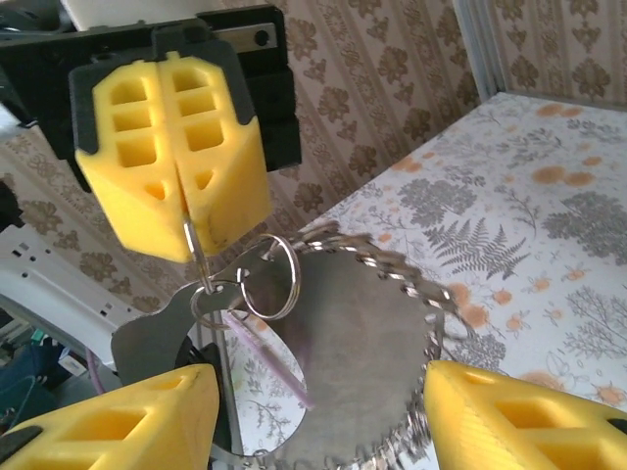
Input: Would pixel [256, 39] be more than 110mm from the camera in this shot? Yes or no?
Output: Yes.
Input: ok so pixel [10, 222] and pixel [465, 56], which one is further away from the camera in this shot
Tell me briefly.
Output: Probably pixel [465, 56].
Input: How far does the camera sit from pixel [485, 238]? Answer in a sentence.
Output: I'd say 518mm.
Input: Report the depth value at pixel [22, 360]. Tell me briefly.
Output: Maybe 792mm.
